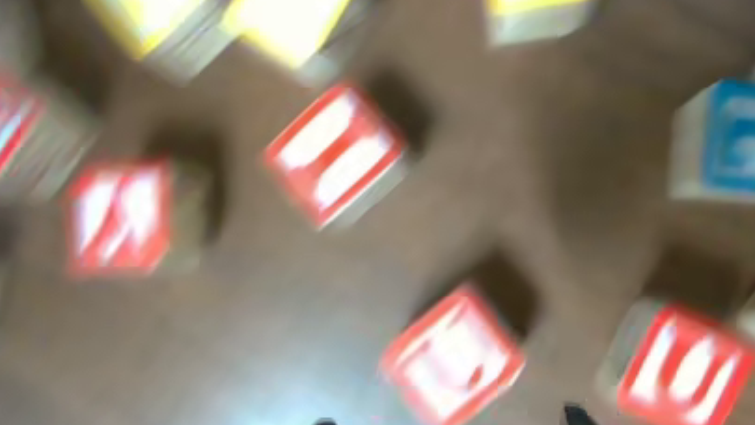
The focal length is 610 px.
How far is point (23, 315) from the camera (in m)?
0.22
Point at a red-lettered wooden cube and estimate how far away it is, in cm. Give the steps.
Pixel: (452, 364)
Edge pixels: (407, 400), (500, 323)
Size in the image = √((500 - 407)² + (400 - 323)²) = 121 px
Real size ≈ 3.5 cm
Distance from the camera = focal length · real size / size in the image = 610 · 3.5 / 121 = 17.6 cm
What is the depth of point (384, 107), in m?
0.21
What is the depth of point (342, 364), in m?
0.21
